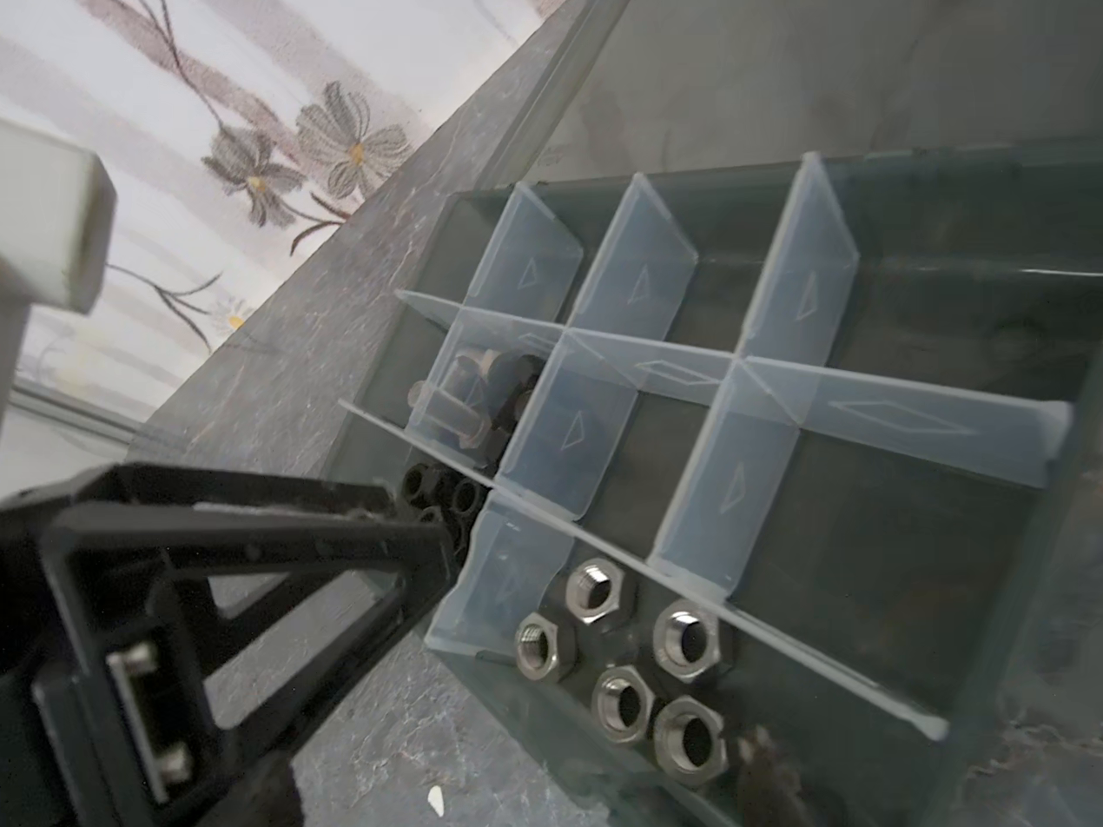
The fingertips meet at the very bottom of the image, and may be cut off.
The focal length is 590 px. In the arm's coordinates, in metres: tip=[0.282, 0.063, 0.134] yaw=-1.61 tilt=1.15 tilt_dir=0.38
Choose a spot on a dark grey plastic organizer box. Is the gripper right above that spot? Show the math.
Dark grey plastic organizer box: pixel (815, 340)
Going straight down, the gripper lands at: (790, 799)
Error right in the image ≈ 0.045 m
Error up in the image ≈ 0.126 m
Image right, in the arm's axes = (cos(yaw), sin(yaw)) = (cos(-1.61), sin(-1.61)) = (-0.039, -0.999)
Image up, in the arm's axes = (-sin(yaw), cos(yaw)) = (0.999, -0.039)
Move = error right × image right + error up × image up = 0.045 × (-0.039, -0.999) + 0.126 × (0.999, -0.039) = (0.124, -0.050) m
New position = tip + move = (0.282, 0.063) + (0.124, -0.050) = (0.406, 0.013) m
Length of the move = √(0.124² + (-0.050)²) = 0.134 m
Lined up (within 0.02 m)? 0.134 ≥ 0.02, so no
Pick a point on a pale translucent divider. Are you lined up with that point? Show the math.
Pale translucent divider: pixel (642, 271)
Going straight down, the gripper lands at: (790, 799)
Error right in the image ≈ -0.004 m
Error up in the image ≈ 0.175 m
Image right, in the arm's axes = (cos(yaw), sin(yaw)) = (cos(-1.61), sin(-1.61)) = (-0.039, -0.999)
Image up, in the arm's axes = (-sin(yaw), cos(yaw)) = (0.999, -0.039)
Move = error right × image right + error up × image up = -0.004 × (-0.039, -0.999) + 0.175 × (0.999, -0.039) = (0.175, -0.003) m
New position = tip + move = (0.282, 0.063) + (0.175, -0.003) = (0.457, 0.060) m
Length of the move = √(0.175² + (-0.003)²) = 0.175 m
Lined up (within 0.02 m)? 0.175 ≥ 0.02, so no
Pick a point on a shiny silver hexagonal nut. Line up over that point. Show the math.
Shiny silver hexagonal nut: pixel (543, 644)
Going straight down, the gripper lands at: (790, 799)
Error right in the image ≈ -0.085 m
Error up in the image ≈ 0.055 m
Image right, in the arm's axes = (cos(yaw), sin(yaw)) = (cos(-1.61), sin(-1.61)) = (-0.039, -0.999)
Image up, in the arm's axes = (-sin(yaw), cos(yaw)) = (0.999, -0.039)
Move = error right × image right + error up × image up = -0.085 × (-0.039, -0.999) + 0.055 × (0.999, -0.039) = (0.058, 0.083) m
New position = tip + move = (0.282, 0.063) + (0.058, 0.083) = (0.340, 0.146) m
Length of the move = √(0.058² + 0.083²) = 0.101 m
Lined up before moving (within 0.02 m)? 0.101 ≥ 0.02, so no
